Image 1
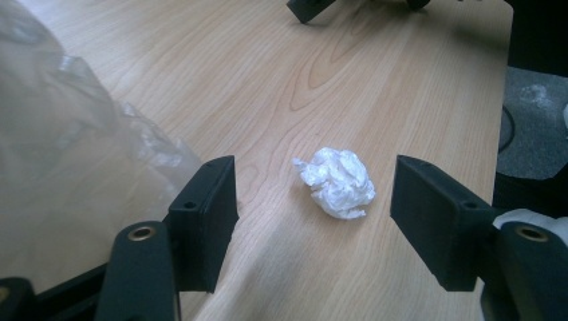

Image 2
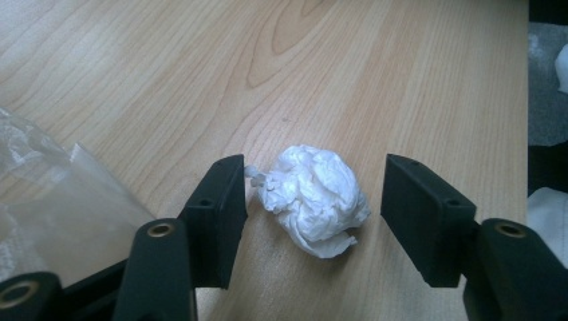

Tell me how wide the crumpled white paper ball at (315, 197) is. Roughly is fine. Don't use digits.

three centimetres

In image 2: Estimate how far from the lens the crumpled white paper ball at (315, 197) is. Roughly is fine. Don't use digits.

nine centimetres

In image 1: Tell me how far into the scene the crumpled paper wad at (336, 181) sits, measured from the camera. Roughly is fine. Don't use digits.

fourteen centimetres

